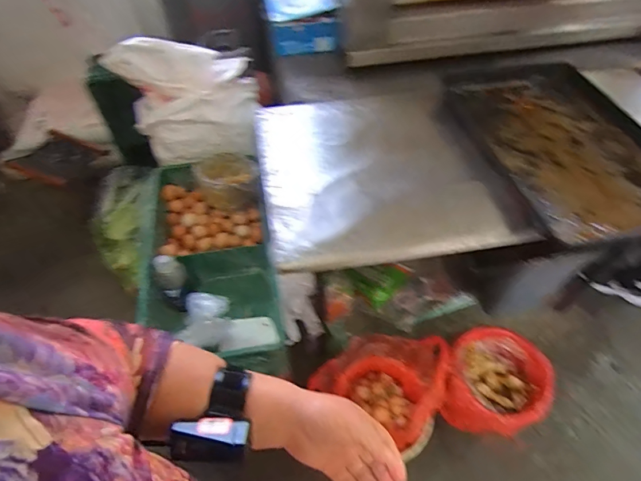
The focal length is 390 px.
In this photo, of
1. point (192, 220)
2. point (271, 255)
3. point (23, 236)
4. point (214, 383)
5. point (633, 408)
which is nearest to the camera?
point (214, 383)

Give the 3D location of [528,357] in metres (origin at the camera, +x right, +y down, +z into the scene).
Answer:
(0.611, 0.342, 1.153)

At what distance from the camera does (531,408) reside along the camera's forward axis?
1.068 m

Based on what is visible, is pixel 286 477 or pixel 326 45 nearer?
pixel 286 477

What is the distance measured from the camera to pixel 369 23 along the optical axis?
3.796 feet

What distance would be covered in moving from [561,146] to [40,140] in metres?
1.913

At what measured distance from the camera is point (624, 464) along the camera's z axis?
1238 mm

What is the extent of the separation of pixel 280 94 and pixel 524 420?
1.174 metres

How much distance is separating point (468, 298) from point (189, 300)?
3.381 ft

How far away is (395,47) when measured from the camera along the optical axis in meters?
1.188

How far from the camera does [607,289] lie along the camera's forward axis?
1481 mm

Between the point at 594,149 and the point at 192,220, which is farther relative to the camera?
the point at 192,220

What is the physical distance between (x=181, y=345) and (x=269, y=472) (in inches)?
33.53

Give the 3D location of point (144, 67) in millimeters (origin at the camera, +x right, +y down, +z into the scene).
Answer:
(-475, -466, 1059)

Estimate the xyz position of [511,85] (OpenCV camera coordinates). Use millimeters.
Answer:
(551, -445, 1132)

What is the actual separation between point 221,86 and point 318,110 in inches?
11.21

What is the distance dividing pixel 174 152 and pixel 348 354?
31.48 inches

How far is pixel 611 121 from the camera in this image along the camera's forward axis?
3.440 ft

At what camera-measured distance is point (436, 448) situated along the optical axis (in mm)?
1204

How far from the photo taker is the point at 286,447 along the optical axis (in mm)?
388

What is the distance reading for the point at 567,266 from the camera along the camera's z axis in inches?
52.95

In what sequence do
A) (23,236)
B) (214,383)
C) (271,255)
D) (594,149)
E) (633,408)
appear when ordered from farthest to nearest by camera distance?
(23,236), (633,408), (594,149), (271,255), (214,383)

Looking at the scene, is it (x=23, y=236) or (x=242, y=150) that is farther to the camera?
(x=23, y=236)
